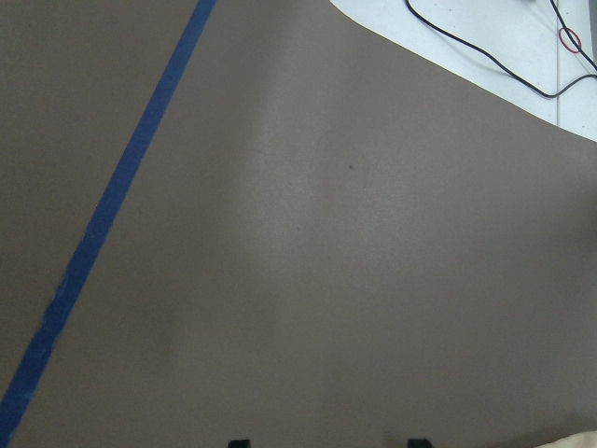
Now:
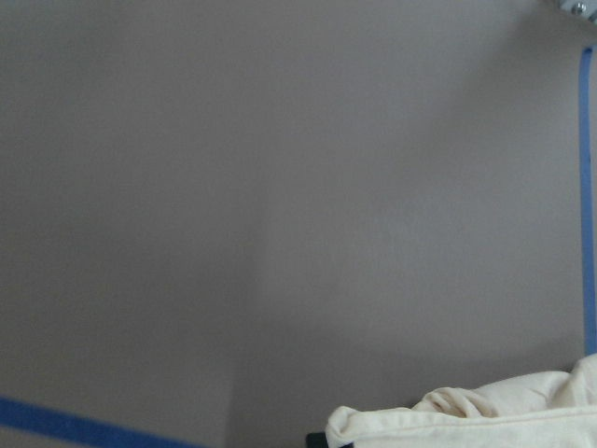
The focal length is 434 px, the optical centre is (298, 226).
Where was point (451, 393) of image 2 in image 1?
out of view
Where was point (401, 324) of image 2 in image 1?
out of view
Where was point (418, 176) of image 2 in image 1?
[523, 350]
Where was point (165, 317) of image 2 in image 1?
out of view
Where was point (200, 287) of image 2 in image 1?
out of view
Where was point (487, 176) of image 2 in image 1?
[582, 343]
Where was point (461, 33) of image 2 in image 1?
[552, 178]
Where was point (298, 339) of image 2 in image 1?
out of view
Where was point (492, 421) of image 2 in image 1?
out of view
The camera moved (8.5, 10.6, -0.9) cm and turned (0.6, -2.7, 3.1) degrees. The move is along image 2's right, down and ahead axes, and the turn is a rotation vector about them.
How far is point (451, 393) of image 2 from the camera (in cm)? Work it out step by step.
Same point in image 1: out of view, so can't triangulate
Depth ≈ 22.7 cm
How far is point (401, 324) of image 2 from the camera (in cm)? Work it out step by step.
Same point in image 1: out of view, so can't triangulate
Depth ≈ 23.7 cm
